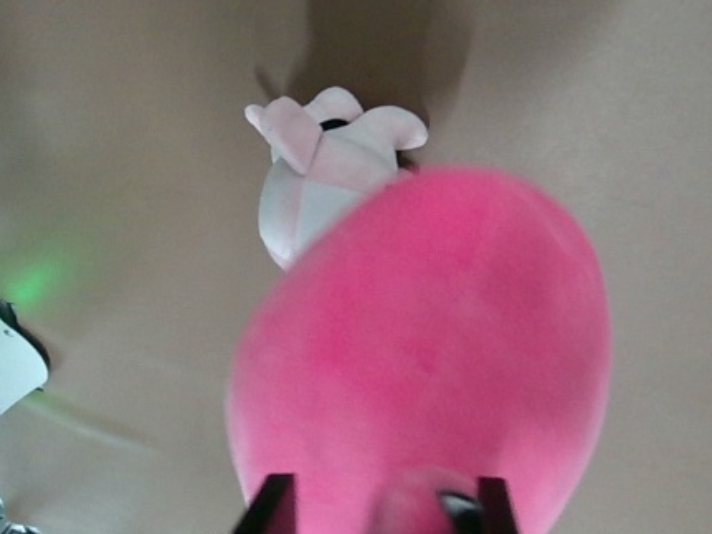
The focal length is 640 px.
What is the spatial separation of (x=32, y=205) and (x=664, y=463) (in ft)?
2.32

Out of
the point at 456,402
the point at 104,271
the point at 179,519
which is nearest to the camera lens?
the point at 456,402

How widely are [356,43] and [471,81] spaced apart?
0.285 ft

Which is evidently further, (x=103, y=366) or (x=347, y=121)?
(x=103, y=366)

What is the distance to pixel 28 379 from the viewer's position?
2.774 ft

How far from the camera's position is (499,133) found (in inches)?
18.41

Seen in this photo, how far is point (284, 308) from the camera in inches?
8.20

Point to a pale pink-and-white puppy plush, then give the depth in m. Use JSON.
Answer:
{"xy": [322, 164], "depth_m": 0.406}

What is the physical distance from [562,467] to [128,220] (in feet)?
1.83

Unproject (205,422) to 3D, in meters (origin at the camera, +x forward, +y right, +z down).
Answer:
(0.865, -0.197, 0.207)

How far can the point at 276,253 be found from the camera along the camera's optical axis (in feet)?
1.38

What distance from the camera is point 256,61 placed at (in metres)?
0.50

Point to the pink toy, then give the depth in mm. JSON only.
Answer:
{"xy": [436, 339], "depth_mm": 187}

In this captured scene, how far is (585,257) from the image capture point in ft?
0.71

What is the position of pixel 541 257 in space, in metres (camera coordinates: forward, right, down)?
(0.207, 0.061, -0.003)

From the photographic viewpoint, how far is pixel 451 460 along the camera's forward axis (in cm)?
17.2

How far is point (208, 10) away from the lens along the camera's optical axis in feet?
1.61

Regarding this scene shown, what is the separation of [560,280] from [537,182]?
0.961ft

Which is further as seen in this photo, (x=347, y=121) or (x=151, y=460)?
(x=151, y=460)
